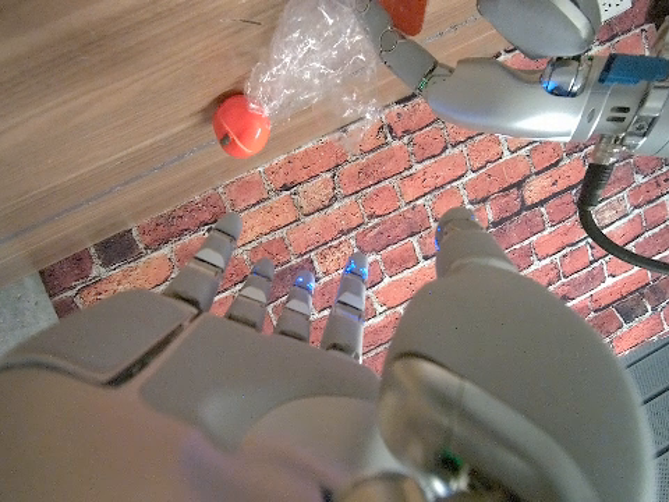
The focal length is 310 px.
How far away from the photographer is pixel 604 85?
191 millimetres

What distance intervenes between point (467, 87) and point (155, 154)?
0.33 metres

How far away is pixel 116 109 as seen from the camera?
0.811 ft

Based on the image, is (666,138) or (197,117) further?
(197,117)

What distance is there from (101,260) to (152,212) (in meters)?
0.16

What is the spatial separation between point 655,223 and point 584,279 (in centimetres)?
25.6

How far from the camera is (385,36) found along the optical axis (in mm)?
233

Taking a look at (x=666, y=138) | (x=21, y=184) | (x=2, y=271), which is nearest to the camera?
(x=666, y=138)

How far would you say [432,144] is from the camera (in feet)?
2.46

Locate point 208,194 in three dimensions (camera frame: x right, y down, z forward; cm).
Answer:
(-27.4, -11.2, 65.9)

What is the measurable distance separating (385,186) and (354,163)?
8.7 centimetres

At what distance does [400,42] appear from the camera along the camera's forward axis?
230 millimetres

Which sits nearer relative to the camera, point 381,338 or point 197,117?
point 197,117

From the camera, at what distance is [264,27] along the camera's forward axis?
0.24 m

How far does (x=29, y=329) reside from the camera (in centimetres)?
59.9

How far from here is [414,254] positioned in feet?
2.50

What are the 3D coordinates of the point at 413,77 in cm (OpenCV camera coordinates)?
(5.7, -11.7, 23.3)

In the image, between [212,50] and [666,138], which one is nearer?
[666,138]

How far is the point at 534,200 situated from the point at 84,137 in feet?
3.00

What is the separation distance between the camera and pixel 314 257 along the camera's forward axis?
2.345ft

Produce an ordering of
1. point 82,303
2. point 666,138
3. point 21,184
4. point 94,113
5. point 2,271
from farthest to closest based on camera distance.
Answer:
point 82,303 → point 2,271 → point 21,184 → point 94,113 → point 666,138

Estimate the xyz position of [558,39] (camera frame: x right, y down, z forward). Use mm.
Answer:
(125, -109, 185)

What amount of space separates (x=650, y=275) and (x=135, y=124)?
126.4 cm
